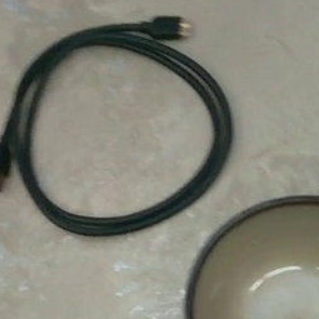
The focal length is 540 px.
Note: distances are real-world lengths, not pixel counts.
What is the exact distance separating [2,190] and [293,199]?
18.3cm

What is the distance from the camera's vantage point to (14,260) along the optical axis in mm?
333

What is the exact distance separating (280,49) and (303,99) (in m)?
0.037

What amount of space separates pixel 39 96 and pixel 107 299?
0.144 m

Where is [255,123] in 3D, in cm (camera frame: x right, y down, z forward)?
(5.7, -2.1, 35.1)

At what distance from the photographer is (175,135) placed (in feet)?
1.155

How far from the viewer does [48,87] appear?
1.214ft

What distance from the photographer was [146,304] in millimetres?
319

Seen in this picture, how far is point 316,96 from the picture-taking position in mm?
354

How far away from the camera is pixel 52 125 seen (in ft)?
1.184

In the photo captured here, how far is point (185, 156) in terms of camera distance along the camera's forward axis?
0.347 m

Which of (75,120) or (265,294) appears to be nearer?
(265,294)

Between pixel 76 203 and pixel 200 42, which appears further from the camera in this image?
pixel 200 42

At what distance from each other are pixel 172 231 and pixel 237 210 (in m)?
0.039

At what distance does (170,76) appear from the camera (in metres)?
0.365

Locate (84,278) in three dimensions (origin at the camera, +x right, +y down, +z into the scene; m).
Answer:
(-0.046, 0.073, 0.327)

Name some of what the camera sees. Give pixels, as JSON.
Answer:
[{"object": "black coiled cable", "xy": [123, 134]}]

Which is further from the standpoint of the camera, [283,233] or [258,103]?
[258,103]
